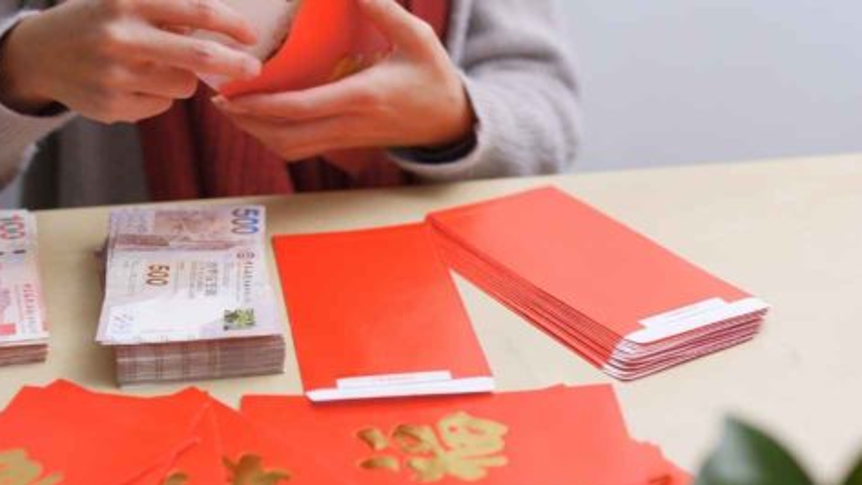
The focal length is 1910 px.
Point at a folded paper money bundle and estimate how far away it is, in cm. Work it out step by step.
Position in the image: (190, 294)
Opposite edges: (124, 208), (250, 374)
Size in the image = sqrt((250 - 124)^2 + (374 - 208)^2) = 208 px
Physical size ≈ 9.3 cm
Depth = focal length * physical size / size in the image = 1910 * 9.3 / 208 = 85.4 cm
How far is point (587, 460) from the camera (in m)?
0.770
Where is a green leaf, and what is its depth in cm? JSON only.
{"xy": [760, 465], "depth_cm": 58.6}
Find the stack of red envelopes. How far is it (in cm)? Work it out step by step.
Position in the image: (596, 283)
Opposite edges: (429, 217), (742, 341)
Size in the image = sqrt((742 - 429)^2 + (341 - 217)^2) = 337 px
Physical size ≈ 15.8 cm
Depth = focal length * physical size / size in the image = 1910 * 15.8 / 337 = 89.5 cm
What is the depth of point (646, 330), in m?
0.850
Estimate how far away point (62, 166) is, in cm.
111.9
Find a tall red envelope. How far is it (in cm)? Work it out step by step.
Position in the image: (467, 443)
Opposite edges: (245, 411), (635, 447)
Size in the image = sqrt((635 - 245)^2 + (447 - 411)^2) = 392 px
Physical size ≈ 16.0 cm
Depth = focal length * physical size / size in the image = 1910 * 16.0 / 392 = 78.0 cm
